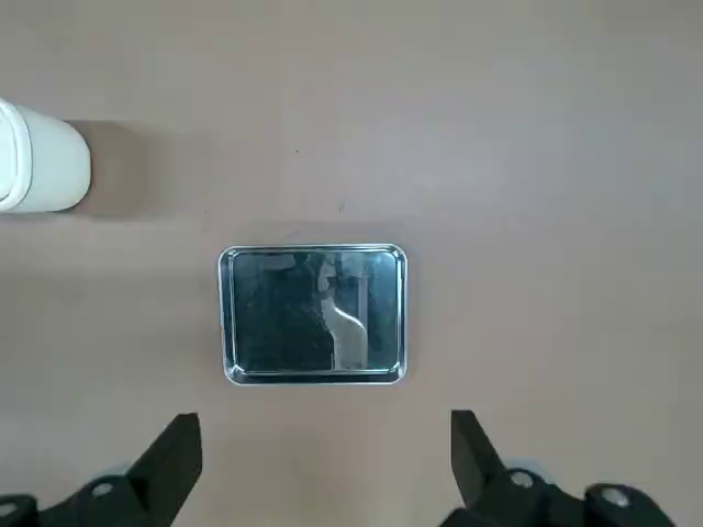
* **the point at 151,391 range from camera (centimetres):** 64.0
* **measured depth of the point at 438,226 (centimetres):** 60.3
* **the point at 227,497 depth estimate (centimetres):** 65.9
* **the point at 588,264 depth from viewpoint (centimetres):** 60.5
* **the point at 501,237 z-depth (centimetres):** 60.3
